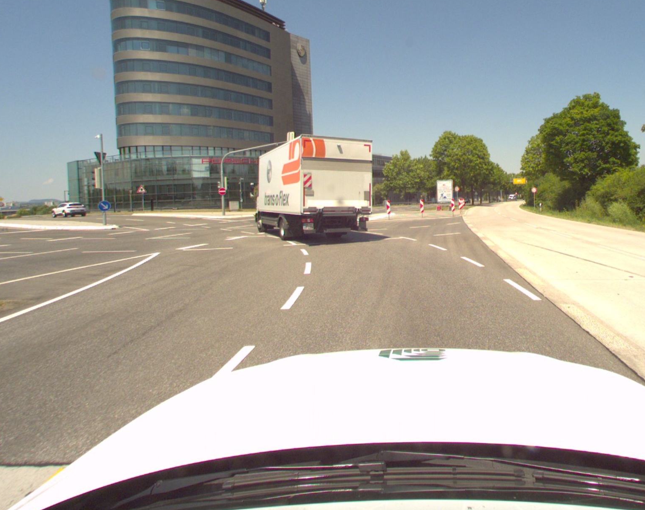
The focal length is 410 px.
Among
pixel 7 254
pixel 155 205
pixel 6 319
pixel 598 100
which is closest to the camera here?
pixel 6 319

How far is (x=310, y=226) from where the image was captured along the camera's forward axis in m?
13.5

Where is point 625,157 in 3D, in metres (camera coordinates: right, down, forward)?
(28.30, -8.70, 32.63)

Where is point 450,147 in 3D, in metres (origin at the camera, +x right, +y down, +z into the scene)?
(22.54, -18.47, 67.51)

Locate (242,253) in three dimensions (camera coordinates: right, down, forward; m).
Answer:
(-2.18, -0.10, 12.78)

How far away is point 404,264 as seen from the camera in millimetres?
9170

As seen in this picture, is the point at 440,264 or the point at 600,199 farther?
the point at 600,199

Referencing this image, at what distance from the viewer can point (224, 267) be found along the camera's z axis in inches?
403

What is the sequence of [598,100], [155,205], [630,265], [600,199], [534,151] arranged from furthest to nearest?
[155,205] > [534,151] > [598,100] > [600,199] > [630,265]

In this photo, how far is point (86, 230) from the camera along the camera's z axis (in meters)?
25.2

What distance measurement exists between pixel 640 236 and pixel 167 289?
51.6 ft

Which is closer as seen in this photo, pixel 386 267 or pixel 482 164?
pixel 386 267

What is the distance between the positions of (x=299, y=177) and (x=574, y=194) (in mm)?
33660

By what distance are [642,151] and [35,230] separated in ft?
153

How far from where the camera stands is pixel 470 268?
8.26 metres

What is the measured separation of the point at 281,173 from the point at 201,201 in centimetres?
5525

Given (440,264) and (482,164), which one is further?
(482,164)

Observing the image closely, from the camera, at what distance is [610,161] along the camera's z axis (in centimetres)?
3188

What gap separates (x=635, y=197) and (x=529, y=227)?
9.35 m

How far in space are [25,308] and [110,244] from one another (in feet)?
34.0

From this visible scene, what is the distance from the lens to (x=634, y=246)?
10902mm

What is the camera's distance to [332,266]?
370 inches

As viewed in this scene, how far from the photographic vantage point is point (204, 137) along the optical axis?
7631 centimetres
